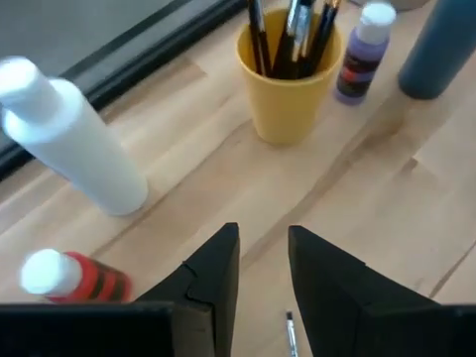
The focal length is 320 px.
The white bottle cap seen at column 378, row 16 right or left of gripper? right
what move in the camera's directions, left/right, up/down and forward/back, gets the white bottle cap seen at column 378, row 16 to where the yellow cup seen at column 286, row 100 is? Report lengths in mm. 74 mm to the left / 69 mm down / 7 mm back
